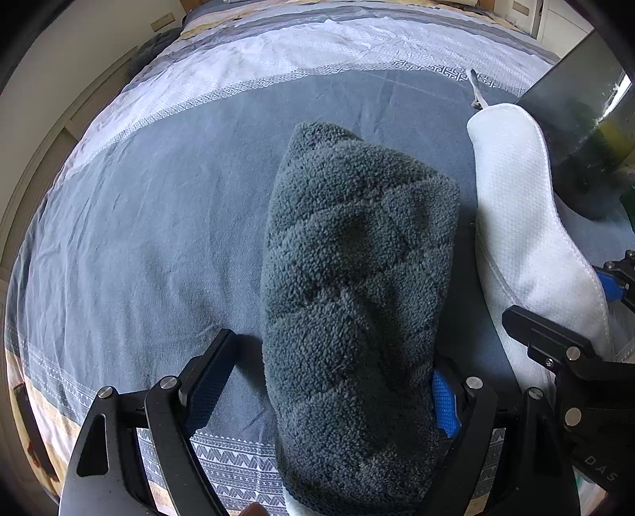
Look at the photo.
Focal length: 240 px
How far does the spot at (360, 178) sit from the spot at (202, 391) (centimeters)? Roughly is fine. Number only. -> 9
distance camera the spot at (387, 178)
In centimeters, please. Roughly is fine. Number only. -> 7
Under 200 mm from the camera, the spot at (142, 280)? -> Yep.
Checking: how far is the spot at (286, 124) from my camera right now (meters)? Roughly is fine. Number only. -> 0.15
